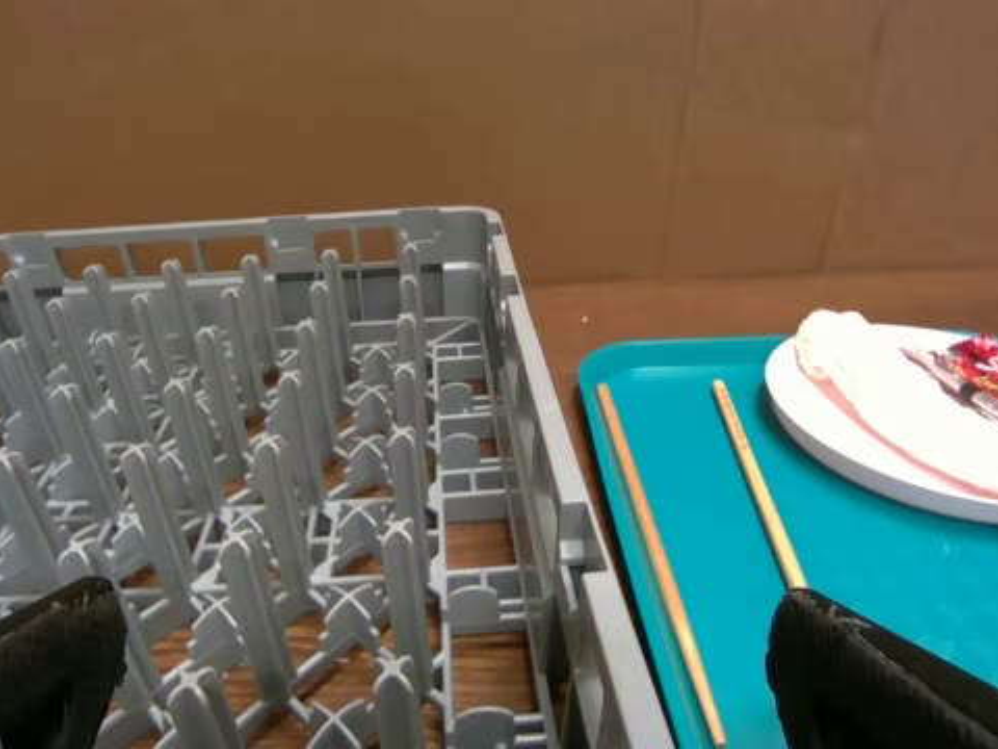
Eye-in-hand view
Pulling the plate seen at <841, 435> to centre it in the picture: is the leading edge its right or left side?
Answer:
Left.
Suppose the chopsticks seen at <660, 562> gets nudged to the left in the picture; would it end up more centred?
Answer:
Yes.
